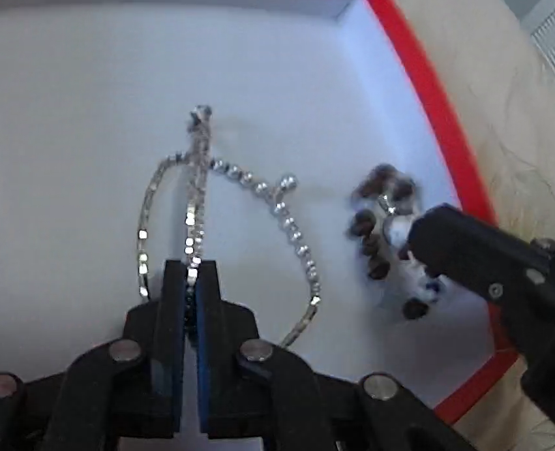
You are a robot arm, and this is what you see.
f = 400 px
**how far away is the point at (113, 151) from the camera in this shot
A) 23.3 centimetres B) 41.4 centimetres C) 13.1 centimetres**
C)

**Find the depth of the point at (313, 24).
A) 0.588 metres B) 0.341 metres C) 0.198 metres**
C)

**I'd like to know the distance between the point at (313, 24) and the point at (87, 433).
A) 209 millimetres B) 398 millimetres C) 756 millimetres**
A)

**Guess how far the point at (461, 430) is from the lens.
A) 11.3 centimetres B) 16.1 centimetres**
B)

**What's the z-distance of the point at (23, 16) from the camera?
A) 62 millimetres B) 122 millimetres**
B)

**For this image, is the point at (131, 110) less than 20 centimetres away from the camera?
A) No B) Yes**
B)

